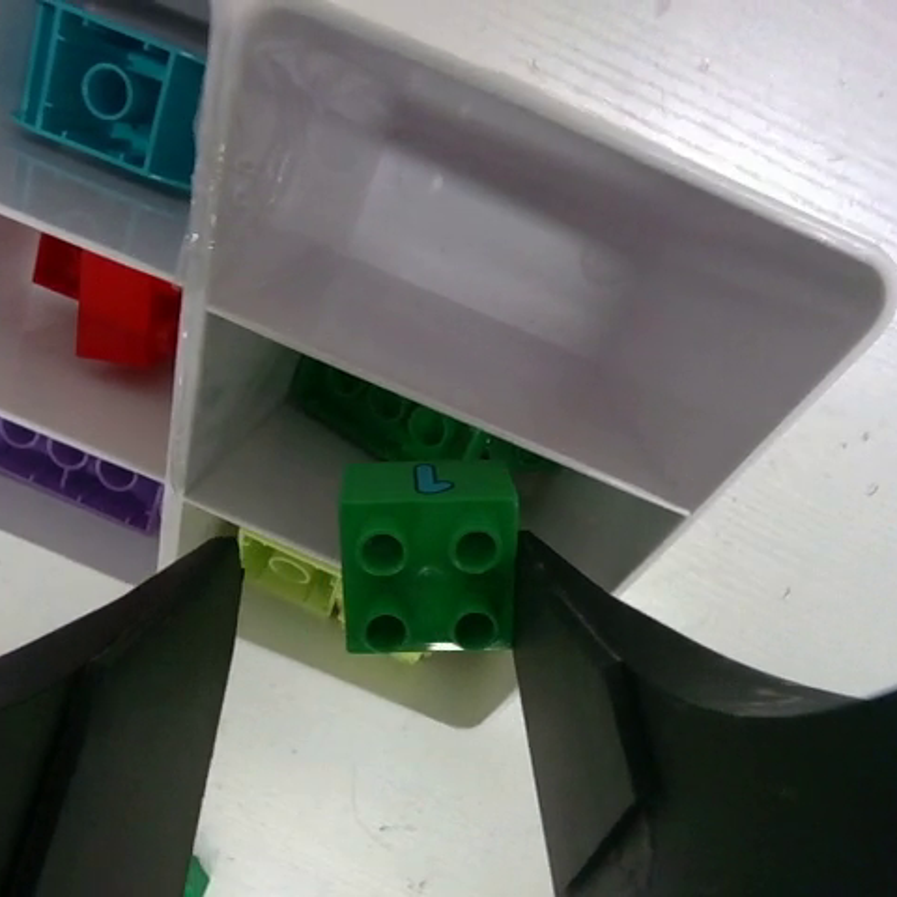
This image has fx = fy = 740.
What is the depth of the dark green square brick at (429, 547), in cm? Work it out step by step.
Physical size ≈ 3.6 cm
Opposite edges: (429, 464), (429, 649)
Size in pixels = 649 - 464 = 185 px
Depth = focal length * physical size / size in pixels = 740 * 3.6 / 185 = 14.4 cm
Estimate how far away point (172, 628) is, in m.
0.106
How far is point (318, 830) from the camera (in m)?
0.316
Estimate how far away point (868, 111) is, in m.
0.202
